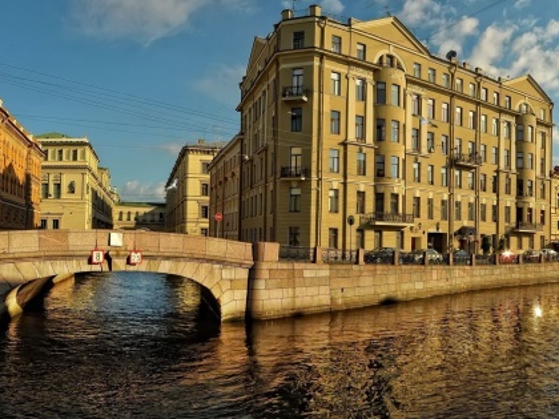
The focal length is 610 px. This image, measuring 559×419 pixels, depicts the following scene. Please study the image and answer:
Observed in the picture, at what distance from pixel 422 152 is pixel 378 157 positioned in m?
6.23

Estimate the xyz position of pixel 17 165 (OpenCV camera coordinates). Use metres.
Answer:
(-31.29, -5.30, 69.40)

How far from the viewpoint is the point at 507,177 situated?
231 ft

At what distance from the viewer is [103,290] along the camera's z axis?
39521 millimetres

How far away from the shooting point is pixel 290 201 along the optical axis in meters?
50.6

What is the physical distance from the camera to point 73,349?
20656mm

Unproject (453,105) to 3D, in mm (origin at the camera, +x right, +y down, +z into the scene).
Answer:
(16331, -9972, 62275)

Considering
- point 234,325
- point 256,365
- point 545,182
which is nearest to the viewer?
point 256,365

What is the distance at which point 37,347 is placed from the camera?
805 inches

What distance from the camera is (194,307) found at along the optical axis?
3304cm

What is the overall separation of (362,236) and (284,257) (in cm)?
2135

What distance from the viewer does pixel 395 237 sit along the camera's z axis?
181ft

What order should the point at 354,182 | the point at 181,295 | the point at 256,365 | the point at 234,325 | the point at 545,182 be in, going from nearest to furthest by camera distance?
the point at 256,365
the point at 234,325
the point at 181,295
the point at 354,182
the point at 545,182

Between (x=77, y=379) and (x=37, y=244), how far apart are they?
22.5 ft

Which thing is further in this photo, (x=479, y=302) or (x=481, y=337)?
(x=479, y=302)

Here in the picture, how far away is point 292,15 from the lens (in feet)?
167

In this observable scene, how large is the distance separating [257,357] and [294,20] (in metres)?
35.2

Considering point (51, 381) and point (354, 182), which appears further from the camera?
point (354, 182)

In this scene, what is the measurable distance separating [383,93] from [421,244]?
14.4 metres

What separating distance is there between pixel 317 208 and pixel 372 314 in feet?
62.2

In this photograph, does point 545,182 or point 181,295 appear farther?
point 545,182

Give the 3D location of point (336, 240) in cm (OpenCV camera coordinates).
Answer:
(446, 251, 5143)

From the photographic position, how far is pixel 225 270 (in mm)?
26247
